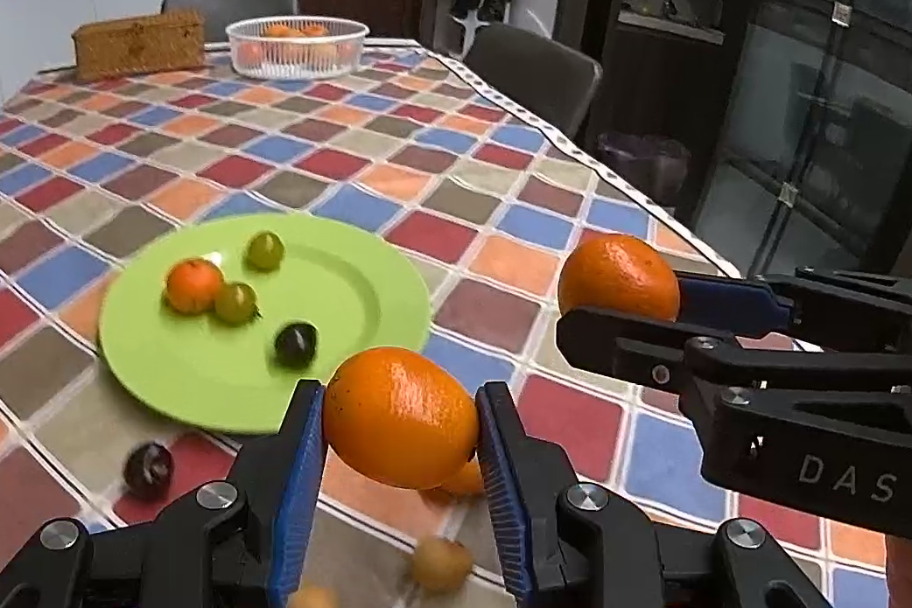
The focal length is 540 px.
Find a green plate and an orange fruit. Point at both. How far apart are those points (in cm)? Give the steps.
Green plate: pixel (199, 369), depth ≈ 30.7 cm
Orange fruit: pixel (399, 416), depth ≈ 10.5 cm
Difference in the image plane ≈ 12.7 cm
Depth difference = 30.7 − 10.5 = 20.2 cm
Total distance = √(difference in the image plane² + depth difference²) = √(12.7² + 20.2²) = 23.9 cm
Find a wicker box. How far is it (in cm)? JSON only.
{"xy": [161, 42], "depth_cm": 86.1}
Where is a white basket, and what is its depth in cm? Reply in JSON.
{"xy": [263, 58], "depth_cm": 82.5}
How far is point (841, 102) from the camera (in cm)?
94.1
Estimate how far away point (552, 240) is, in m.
0.481
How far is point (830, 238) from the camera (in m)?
1.039
